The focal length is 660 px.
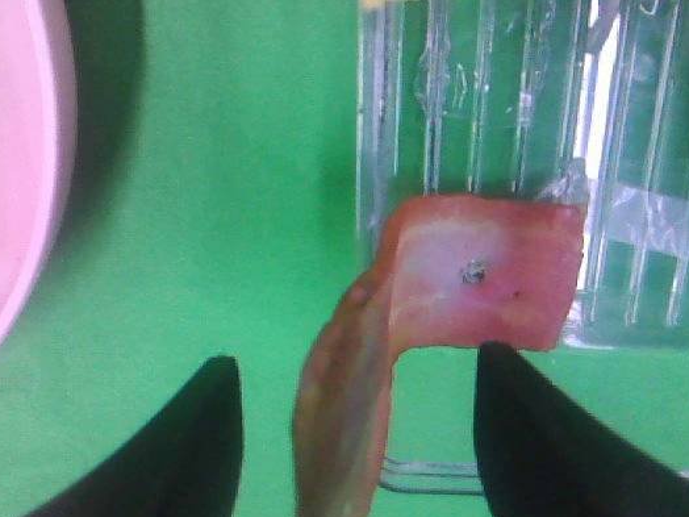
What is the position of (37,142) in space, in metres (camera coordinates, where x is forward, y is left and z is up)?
(0.160, 0.075, 0.028)

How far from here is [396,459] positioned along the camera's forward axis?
209 millimetres

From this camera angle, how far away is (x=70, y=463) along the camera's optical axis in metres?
0.214

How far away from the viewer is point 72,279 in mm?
189

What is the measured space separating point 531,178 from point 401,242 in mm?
39

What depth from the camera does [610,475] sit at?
7.8cm

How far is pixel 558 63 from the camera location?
0.525 ft

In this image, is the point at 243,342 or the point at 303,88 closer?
the point at 303,88

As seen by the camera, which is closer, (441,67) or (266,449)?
(441,67)

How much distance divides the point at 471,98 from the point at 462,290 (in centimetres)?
4.9

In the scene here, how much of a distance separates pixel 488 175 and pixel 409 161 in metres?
0.021

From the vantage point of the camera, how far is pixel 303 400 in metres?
0.101

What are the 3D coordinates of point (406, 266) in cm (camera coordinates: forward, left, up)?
(16.7, -1.6, -0.2)

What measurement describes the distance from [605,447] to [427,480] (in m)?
0.136

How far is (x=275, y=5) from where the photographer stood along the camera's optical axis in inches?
6.22

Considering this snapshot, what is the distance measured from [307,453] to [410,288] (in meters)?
0.076

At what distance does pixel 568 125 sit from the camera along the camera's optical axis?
16.5 cm

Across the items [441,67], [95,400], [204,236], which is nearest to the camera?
[441,67]

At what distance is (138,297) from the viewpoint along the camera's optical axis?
0.626 ft

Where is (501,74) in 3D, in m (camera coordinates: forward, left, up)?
(0.161, -0.039, 0.046)

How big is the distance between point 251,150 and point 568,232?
84 millimetres

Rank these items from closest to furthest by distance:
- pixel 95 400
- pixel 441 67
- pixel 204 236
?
pixel 441 67 < pixel 204 236 < pixel 95 400

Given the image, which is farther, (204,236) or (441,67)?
(204,236)
